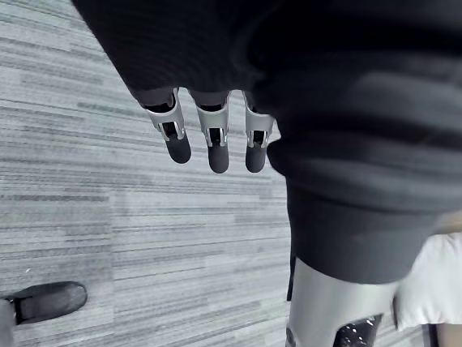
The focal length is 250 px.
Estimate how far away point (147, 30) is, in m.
0.064
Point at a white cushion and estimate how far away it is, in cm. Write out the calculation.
Pixel: (458, 278)
Edges: (441, 234), (455, 324)
Size in the image = sqrt((455 - 441)^2 + (324 - 234)^2) = 91 px
Physical size ≈ 40.0 cm
Depth = focal length * physical size / size in the image = 250 * 40.0 / 91 = 109.9 cm
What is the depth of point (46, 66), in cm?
51.1
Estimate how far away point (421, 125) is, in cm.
5.0
